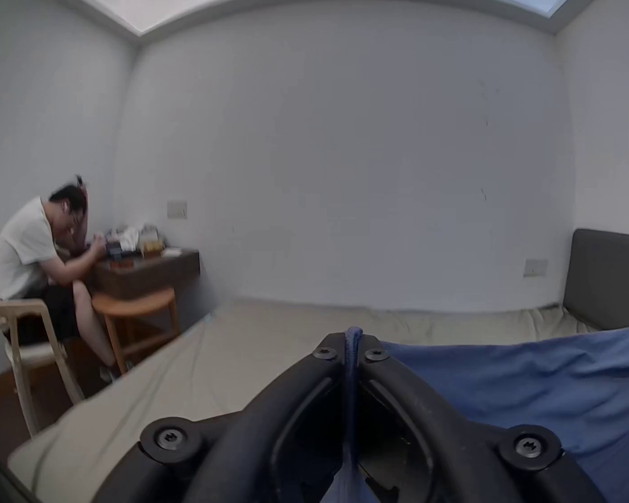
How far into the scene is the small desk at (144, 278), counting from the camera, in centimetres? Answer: 108.9 centimetres.
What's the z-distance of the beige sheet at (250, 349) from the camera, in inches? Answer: 37.3 inches.
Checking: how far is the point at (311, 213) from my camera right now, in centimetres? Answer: 130.8 centimetres.
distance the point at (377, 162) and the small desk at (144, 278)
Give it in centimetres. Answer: 129.1 centimetres.
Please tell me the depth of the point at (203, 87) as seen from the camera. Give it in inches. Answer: 52.1 inches.
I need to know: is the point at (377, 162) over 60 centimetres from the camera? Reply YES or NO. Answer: YES.
